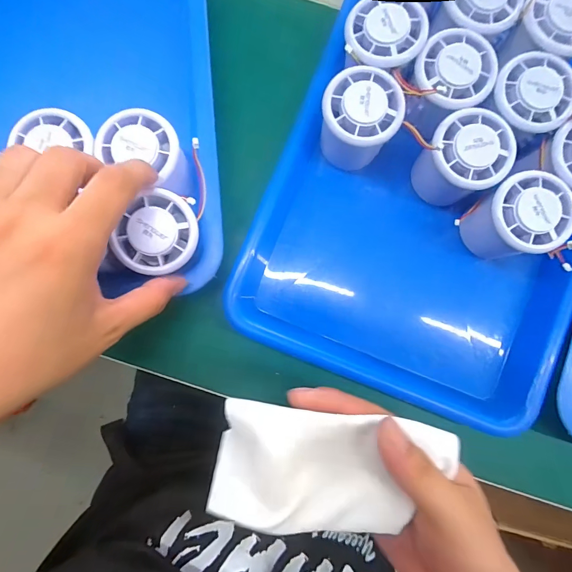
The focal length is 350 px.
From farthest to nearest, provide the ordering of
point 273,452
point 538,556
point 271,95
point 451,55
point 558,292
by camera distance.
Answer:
point 538,556 > point 271,95 > point 558,292 > point 451,55 > point 273,452

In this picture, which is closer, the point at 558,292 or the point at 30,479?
the point at 558,292

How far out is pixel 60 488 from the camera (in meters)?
0.84

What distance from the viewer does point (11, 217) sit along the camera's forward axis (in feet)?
0.54

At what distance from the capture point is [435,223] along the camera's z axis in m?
0.30

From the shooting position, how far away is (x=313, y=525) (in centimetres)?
19.5

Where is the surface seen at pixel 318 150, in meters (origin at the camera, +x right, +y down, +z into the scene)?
(0.026, -0.107, 0.279)

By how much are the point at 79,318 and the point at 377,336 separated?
227mm

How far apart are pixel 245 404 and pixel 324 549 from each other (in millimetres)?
168

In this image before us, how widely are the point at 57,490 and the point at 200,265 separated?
897mm

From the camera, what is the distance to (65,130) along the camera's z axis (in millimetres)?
242

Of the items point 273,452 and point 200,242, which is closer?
point 273,452

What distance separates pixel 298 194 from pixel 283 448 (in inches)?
7.43

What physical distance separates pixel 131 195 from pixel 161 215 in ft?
0.11

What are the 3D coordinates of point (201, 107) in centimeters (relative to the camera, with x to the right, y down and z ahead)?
(-6.4, -13.7, 26.8)

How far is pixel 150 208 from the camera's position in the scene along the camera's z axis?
0.23 meters

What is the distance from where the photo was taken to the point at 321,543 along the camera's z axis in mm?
274

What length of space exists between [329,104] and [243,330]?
17.5 centimetres

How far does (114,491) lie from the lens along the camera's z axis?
341mm

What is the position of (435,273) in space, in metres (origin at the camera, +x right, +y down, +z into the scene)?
(0.132, -0.011, 0.309)

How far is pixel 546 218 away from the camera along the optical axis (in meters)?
0.23

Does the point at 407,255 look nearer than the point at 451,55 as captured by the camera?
No

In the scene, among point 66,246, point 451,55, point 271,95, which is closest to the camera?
point 66,246
